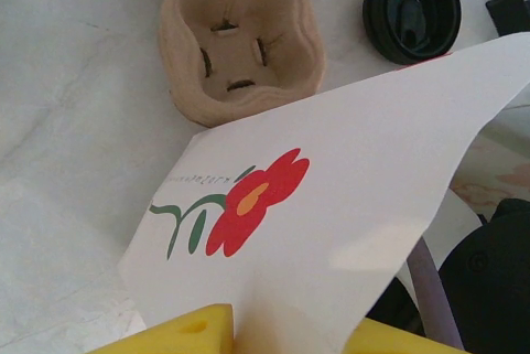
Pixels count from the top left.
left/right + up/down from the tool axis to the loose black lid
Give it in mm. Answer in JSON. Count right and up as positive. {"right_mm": 140, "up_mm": 24}
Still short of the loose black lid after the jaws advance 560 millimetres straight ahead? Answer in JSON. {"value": false}
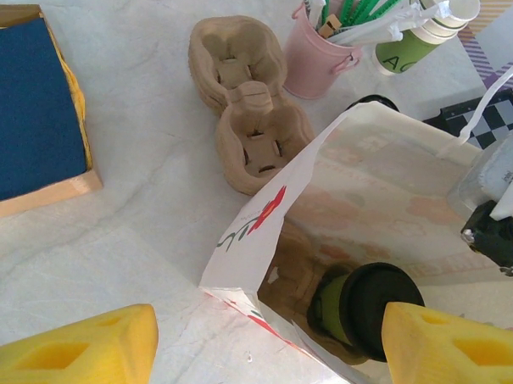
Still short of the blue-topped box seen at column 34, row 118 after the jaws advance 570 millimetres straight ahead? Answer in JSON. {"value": false}
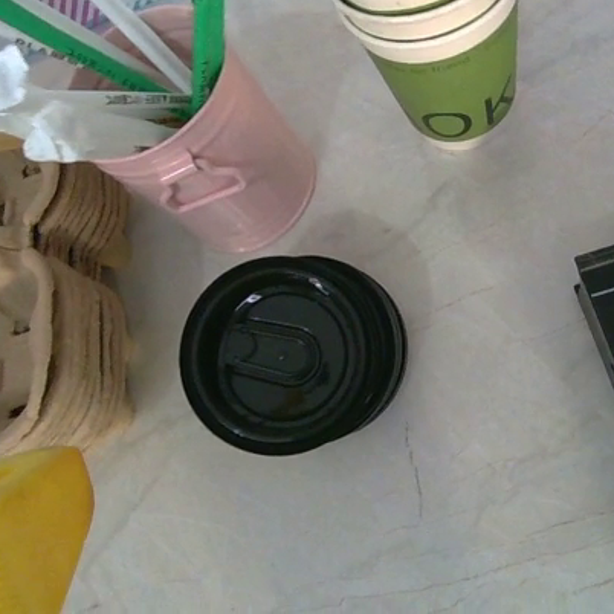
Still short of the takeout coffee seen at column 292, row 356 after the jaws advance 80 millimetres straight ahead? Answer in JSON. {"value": true}
